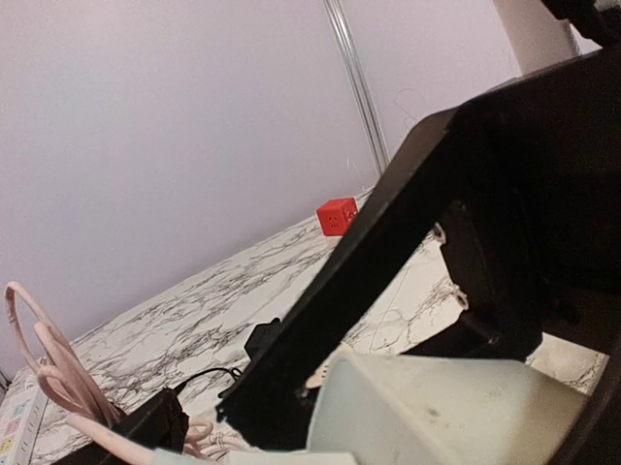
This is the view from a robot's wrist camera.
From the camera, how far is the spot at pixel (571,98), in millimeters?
39 mm.
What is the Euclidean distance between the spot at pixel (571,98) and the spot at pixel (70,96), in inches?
31.4 in.
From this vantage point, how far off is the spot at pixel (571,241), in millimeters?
54 mm.
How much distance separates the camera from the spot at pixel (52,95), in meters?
0.499 m.
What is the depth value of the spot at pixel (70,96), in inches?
20.5 in.
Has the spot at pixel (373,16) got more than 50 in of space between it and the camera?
No.
